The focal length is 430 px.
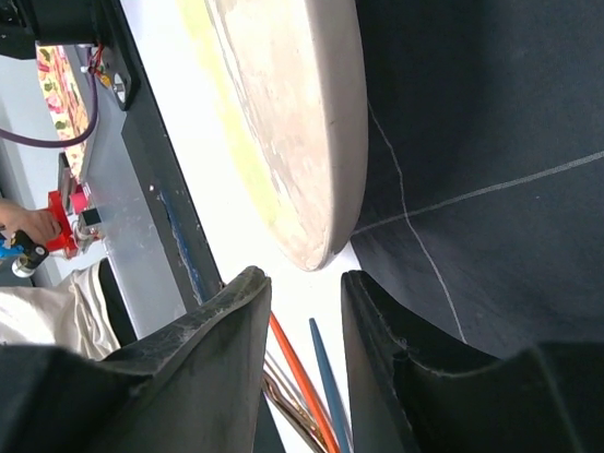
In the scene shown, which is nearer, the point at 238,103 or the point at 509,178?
the point at 509,178

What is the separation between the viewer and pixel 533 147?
0.128m

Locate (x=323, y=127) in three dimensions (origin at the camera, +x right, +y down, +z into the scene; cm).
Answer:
(0.5, -2.4, 10.5)

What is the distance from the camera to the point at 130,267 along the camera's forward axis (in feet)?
2.350

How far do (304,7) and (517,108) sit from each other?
76 mm

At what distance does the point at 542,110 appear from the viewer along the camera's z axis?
12.3cm

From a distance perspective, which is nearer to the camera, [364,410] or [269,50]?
[364,410]

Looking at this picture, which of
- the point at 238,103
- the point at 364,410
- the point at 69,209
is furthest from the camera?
the point at 69,209

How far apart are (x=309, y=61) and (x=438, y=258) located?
104 mm

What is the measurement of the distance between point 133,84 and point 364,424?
0.408 meters

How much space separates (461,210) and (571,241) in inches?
1.52

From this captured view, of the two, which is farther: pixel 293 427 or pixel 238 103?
pixel 293 427

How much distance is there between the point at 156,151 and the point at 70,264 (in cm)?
106.5

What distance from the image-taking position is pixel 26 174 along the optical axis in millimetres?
2065

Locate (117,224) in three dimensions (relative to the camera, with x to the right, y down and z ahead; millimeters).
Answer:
(-299, -4, 699)

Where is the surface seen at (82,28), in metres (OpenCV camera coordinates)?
(-0.214, -0.193, 0.418)

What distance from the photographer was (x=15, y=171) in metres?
2.047

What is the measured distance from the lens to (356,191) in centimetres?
11.9

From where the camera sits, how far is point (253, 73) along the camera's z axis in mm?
167

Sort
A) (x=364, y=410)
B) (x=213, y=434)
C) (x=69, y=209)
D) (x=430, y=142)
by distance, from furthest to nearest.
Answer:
(x=69, y=209), (x=430, y=142), (x=364, y=410), (x=213, y=434)

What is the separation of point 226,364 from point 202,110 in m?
0.274

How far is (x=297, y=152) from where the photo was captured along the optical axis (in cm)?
14.6

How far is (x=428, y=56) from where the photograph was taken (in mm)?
150
